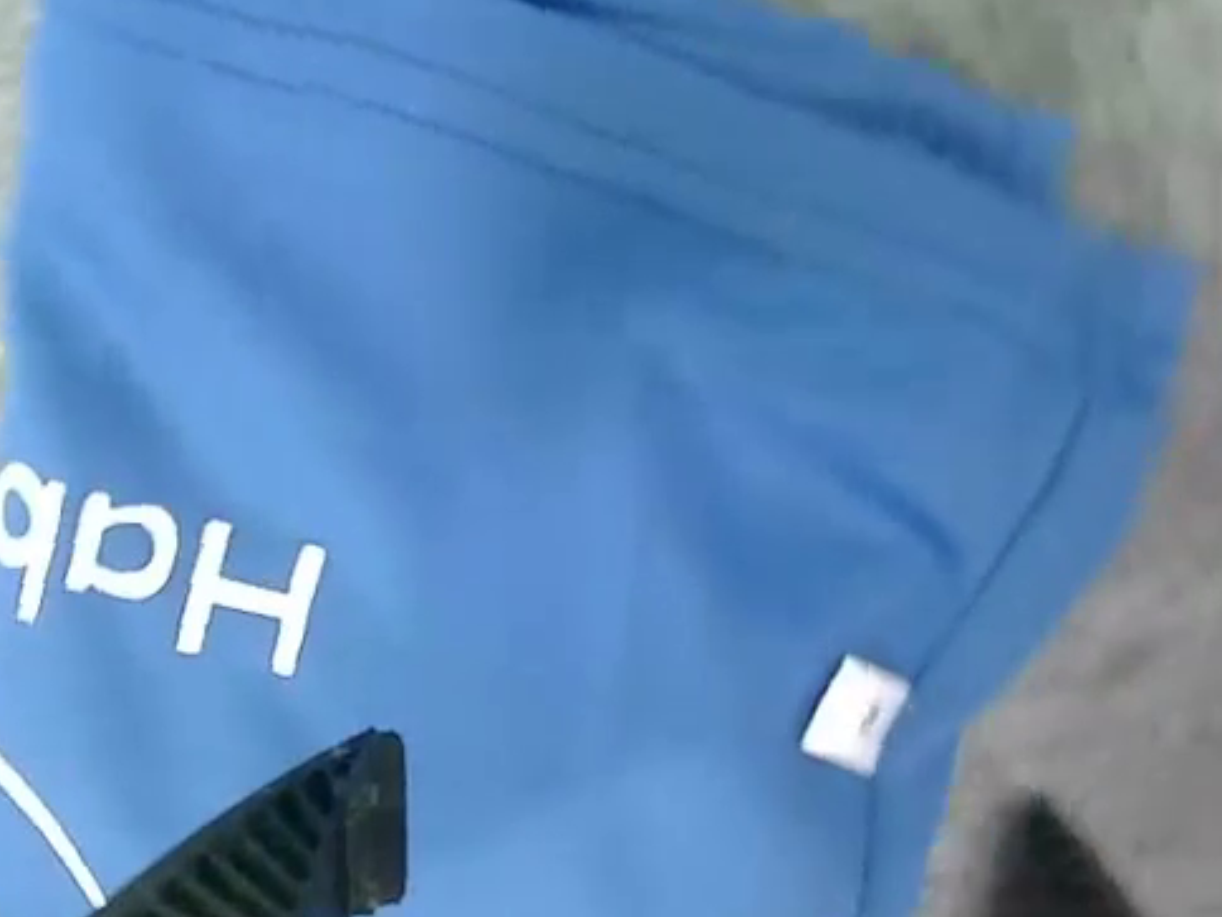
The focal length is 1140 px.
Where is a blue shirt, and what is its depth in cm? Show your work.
Location: (541, 483)
Edges: (8, 375), (1054, 626)
Size in pixels = √((1054 − 8)² + (626 − 375)²) = 1076 px
True size ≈ 17.1 cm
Distance = focal length × true size / size in pixels = 1140 × 17.1 / 1076 = 18.1 cm
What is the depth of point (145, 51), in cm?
16.2
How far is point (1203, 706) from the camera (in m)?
0.188
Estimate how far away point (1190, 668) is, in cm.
18.6
